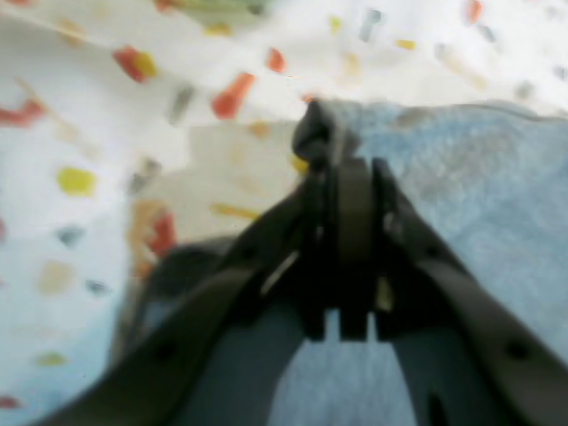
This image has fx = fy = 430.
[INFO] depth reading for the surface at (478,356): 59 mm
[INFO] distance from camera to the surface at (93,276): 163 mm
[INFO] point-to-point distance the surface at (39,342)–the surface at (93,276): 28 mm
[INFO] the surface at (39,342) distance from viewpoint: 160 mm
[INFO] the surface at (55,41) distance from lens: 163 mm
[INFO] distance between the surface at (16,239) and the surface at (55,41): 71 mm
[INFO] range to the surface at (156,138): 169 mm
